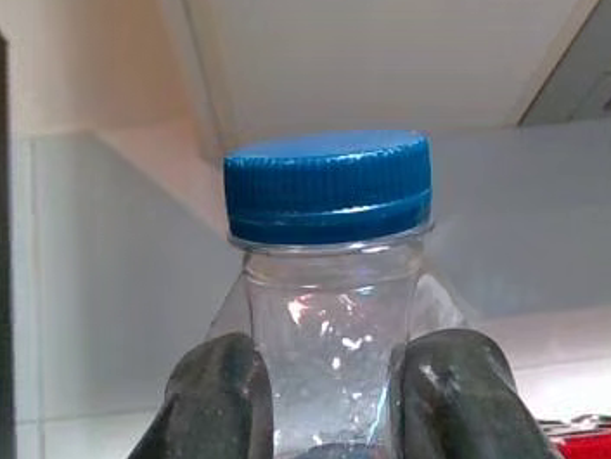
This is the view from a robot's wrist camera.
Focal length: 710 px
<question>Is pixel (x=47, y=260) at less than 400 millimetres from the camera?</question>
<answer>No.</answer>
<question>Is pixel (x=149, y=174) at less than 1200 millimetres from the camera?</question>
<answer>Yes.</answer>
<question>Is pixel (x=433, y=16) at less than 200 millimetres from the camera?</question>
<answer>No.</answer>
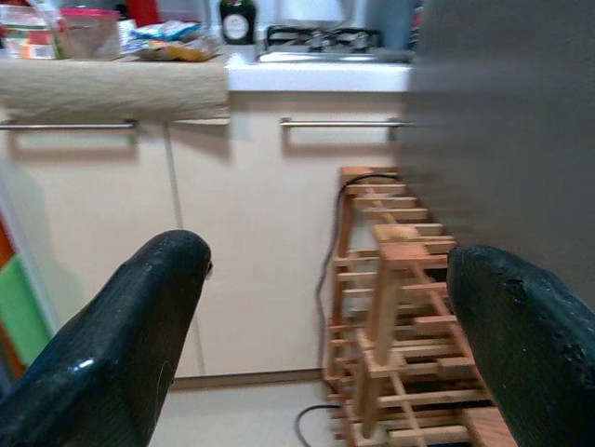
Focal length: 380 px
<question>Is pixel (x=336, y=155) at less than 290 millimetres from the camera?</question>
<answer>No.</answer>
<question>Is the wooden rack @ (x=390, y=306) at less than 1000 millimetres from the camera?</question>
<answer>Yes.</answer>
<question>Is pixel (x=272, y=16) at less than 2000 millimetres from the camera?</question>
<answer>Yes.</answer>
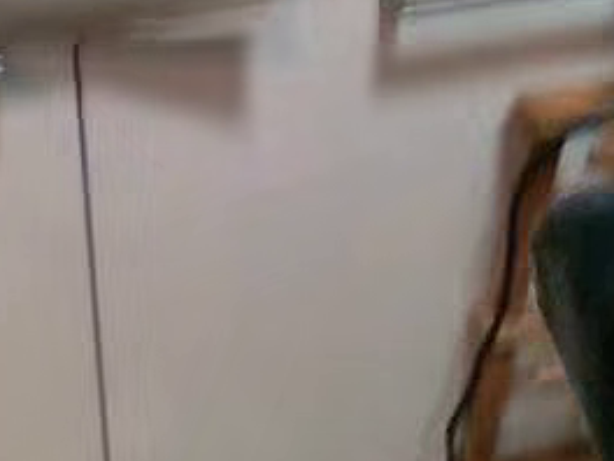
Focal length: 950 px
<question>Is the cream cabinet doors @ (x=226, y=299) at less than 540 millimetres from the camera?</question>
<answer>No.</answer>
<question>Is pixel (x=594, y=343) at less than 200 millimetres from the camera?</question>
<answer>Yes.</answer>
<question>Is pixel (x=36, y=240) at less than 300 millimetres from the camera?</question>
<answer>No.</answer>
